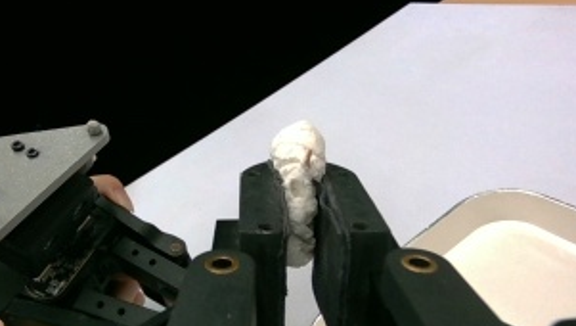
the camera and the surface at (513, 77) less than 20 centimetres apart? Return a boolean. false
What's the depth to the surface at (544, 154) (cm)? 27.1
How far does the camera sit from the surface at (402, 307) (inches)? 2.5
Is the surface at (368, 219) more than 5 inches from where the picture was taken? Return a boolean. false
